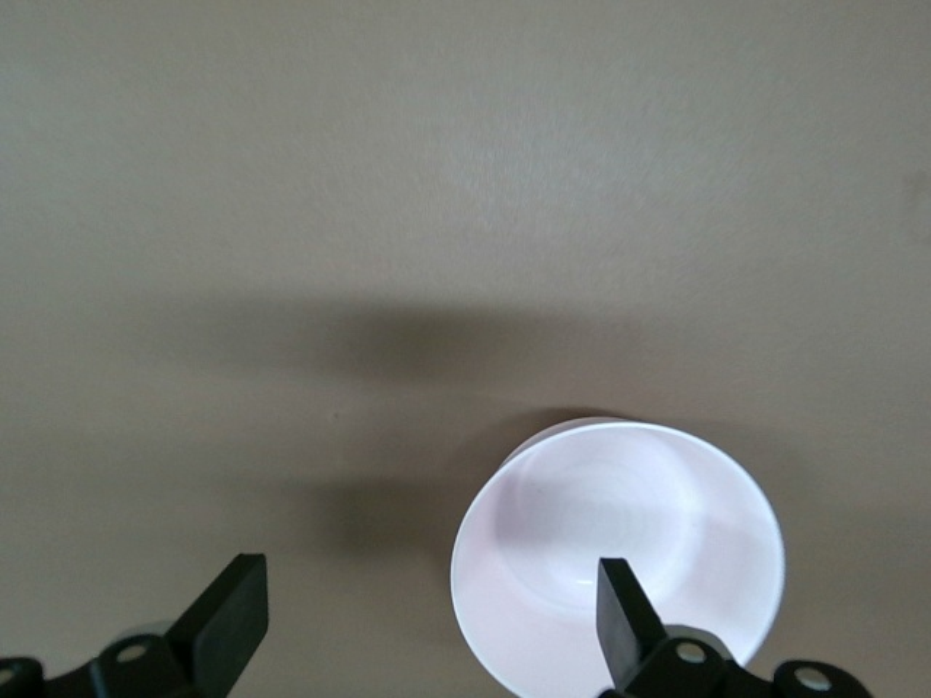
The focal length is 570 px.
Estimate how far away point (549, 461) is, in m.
0.240
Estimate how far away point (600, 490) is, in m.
0.242
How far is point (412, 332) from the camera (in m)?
0.232
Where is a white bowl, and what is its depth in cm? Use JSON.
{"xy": [648, 495], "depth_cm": 24.1}
